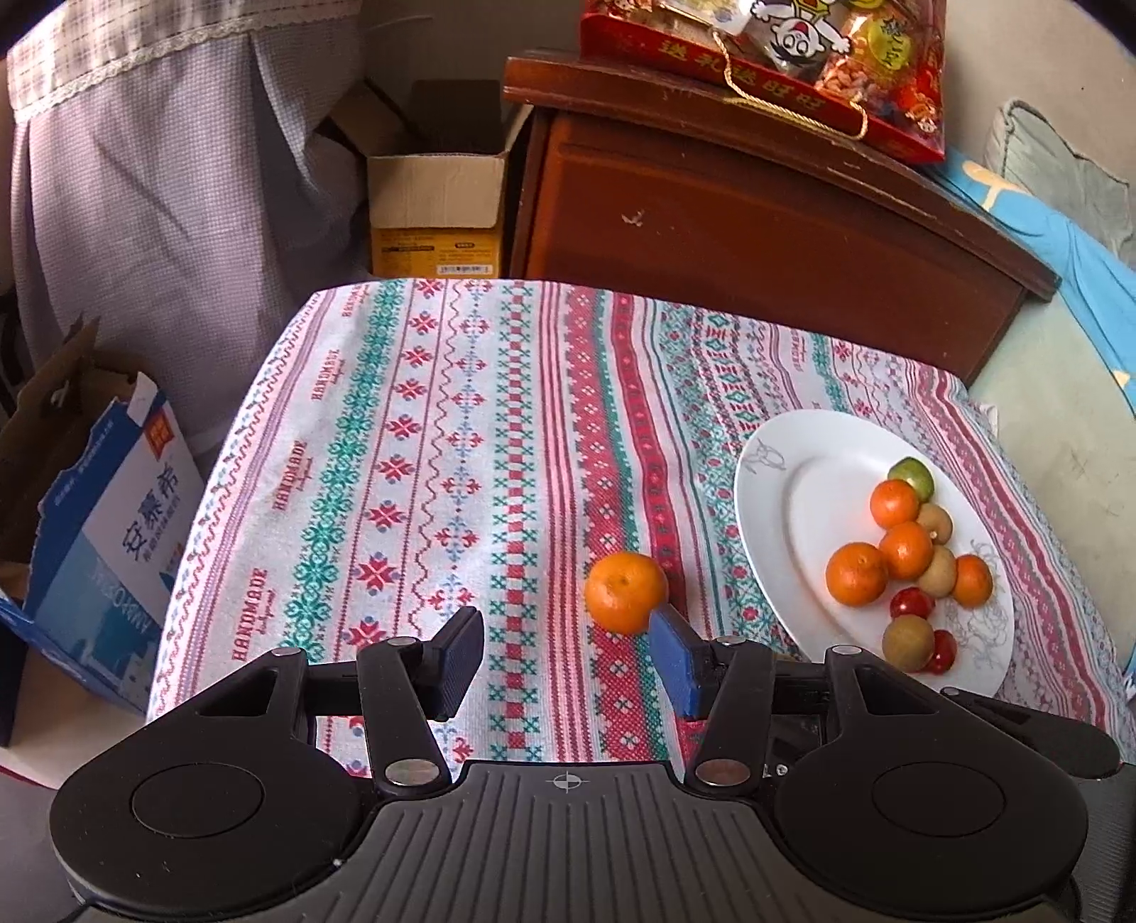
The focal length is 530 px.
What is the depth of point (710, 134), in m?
0.258
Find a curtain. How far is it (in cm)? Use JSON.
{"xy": [164, 185], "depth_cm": 27.2}
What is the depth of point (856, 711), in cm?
6.9
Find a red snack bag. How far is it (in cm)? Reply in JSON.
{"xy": [781, 64], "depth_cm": 35.9}
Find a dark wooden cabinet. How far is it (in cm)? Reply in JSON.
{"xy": [746, 206], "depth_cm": 30.6}
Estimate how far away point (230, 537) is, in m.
0.193
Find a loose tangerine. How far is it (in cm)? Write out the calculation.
Location: (625, 591)
Edges: (598, 625), (649, 557)
Size in the image = √((649 − 598)² + (625 − 557)²) = 85 px
Physical size ≈ 3.3 cm
Distance = focal length × physical size ÷ size in the image = 530 × 3.3 ÷ 85 = 20.6 cm
